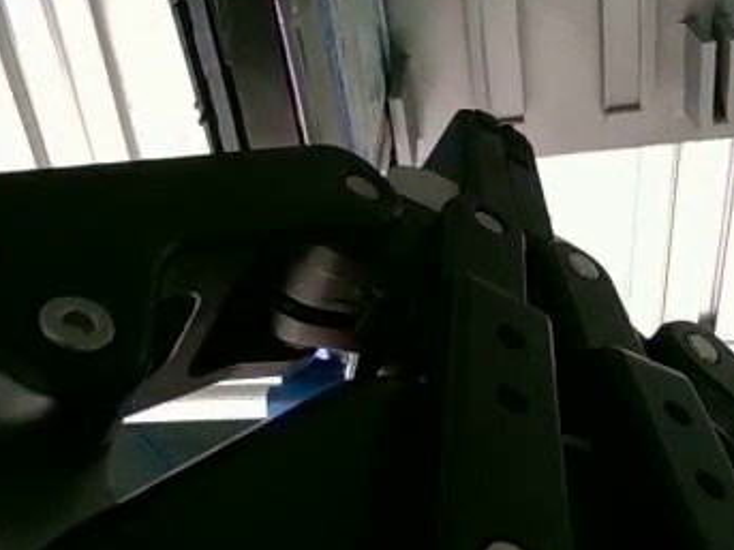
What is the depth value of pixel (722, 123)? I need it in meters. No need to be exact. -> 0.29 m.
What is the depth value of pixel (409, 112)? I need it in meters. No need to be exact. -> 0.30 m.
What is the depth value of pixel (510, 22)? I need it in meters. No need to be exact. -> 0.29 m.
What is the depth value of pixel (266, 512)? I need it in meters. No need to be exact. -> 0.07 m.
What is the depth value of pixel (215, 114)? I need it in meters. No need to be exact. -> 0.17 m.
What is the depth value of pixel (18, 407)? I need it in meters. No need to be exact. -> 0.07 m.
